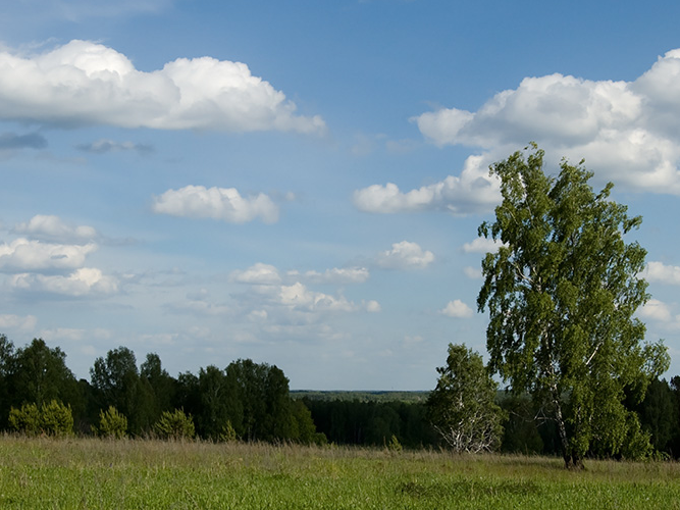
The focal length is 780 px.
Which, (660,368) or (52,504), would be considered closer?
(52,504)

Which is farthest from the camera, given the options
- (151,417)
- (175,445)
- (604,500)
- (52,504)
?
(151,417)

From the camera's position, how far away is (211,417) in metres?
70.9

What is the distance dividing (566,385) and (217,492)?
15339mm

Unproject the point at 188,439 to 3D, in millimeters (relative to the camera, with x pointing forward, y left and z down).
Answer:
(24202, 4747, 5767)

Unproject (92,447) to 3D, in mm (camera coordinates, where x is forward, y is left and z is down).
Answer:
(19167, 6119, 4760)

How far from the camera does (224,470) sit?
15.7m

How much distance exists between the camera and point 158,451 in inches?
722

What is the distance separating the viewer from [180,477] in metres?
14.0

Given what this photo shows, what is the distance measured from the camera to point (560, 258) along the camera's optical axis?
25139 mm

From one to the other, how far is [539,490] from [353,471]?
440cm

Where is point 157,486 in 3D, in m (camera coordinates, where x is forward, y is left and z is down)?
(12.54, 2.96, 3.76)

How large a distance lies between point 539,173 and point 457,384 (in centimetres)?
1693

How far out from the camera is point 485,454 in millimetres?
27708

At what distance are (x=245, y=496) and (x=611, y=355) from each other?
637 inches

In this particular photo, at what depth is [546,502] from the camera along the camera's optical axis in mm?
12484

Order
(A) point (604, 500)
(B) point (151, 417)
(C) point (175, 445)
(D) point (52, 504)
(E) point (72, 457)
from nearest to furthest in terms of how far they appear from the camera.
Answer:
(D) point (52, 504)
(A) point (604, 500)
(E) point (72, 457)
(C) point (175, 445)
(B) point (151, 417)

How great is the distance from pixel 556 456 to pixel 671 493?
17.1 metres

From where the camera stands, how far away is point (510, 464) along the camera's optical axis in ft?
77.6

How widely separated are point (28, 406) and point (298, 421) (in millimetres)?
39476

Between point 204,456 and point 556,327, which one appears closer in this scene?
point 204,456

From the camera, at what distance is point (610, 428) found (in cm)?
2456

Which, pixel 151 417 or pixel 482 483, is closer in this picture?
pixel 482 483
